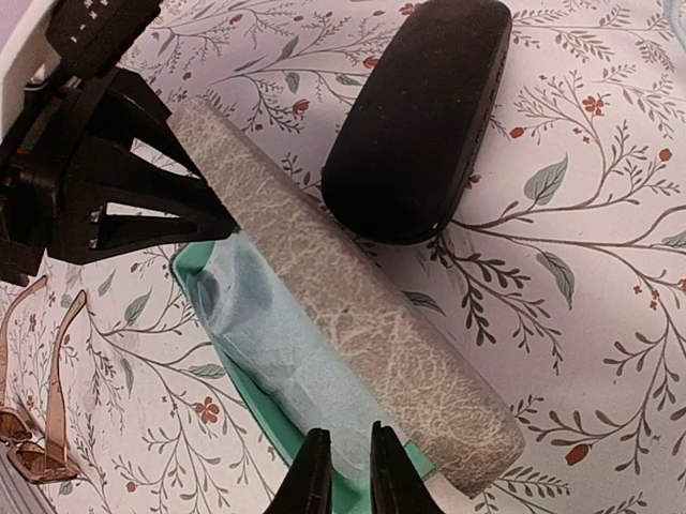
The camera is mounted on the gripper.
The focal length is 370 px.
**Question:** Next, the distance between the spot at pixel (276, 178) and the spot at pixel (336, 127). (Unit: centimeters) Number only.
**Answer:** 11.0

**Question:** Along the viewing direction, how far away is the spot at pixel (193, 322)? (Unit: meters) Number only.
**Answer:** 0.192

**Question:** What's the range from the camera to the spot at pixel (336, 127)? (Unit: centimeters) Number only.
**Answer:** 20.0

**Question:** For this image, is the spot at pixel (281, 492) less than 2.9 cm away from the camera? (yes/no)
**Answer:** no

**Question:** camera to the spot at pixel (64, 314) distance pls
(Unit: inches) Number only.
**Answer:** 9.5

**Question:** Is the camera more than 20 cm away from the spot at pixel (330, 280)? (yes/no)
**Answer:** no

